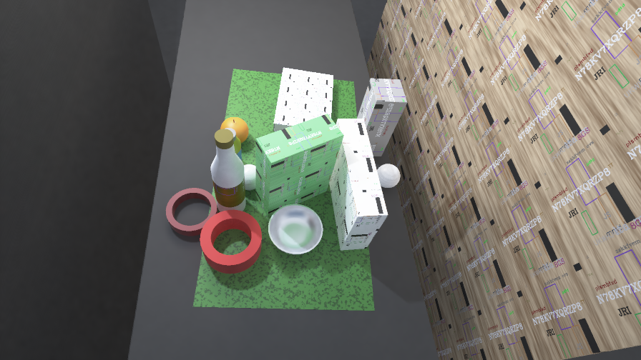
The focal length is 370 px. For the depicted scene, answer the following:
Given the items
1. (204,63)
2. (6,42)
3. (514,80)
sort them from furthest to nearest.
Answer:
(204,63) → (514,80) → (6,42)

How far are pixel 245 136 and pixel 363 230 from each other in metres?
0.359

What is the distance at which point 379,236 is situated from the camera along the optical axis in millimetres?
801

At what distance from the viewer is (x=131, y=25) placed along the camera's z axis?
4.355 feet

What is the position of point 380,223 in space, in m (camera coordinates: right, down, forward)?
(0.112, 0.080, 0.676)

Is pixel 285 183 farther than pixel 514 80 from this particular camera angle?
No

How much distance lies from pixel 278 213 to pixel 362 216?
205 millimetres

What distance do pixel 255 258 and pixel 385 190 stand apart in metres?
0.345

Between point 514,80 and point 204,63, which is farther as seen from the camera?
point 204,63

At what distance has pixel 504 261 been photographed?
875 millimetres

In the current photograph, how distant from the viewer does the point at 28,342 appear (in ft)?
2.336

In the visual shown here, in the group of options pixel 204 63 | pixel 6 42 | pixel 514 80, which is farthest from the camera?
pixel 204 63

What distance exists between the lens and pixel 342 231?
0.748 m

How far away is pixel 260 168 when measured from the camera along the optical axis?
693 millimetres

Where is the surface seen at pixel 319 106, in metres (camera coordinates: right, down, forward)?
(-0.003, -0.191, 0.944)

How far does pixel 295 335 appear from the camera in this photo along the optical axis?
2.187 feet

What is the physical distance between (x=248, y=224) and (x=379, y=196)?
260 mm

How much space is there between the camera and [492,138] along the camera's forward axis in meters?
0.915

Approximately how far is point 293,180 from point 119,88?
0.834m

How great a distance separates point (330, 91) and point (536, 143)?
502 millimetres

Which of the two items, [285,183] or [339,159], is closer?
[285,183]

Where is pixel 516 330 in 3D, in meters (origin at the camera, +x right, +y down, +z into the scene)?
(0.447, 0.342, 0.833)

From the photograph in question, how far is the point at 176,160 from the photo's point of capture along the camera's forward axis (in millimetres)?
829
